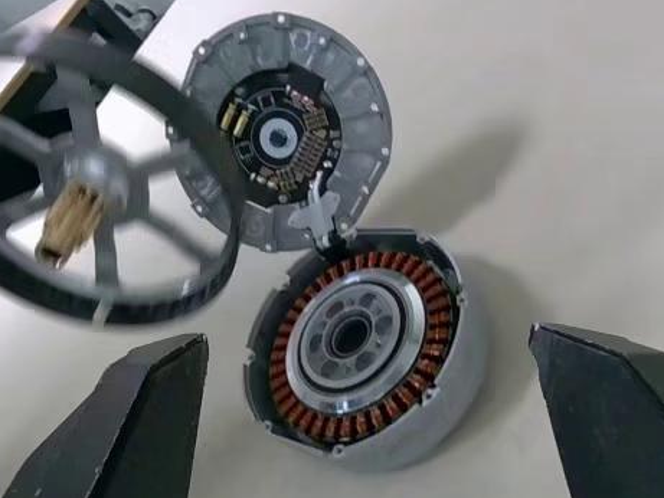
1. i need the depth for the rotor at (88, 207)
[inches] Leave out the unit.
5.7
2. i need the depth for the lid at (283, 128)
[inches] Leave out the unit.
8.8
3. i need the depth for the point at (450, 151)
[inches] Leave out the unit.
10.0
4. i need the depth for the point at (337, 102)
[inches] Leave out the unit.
8.5
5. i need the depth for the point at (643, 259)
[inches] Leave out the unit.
6.9
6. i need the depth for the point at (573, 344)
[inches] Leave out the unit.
3.6
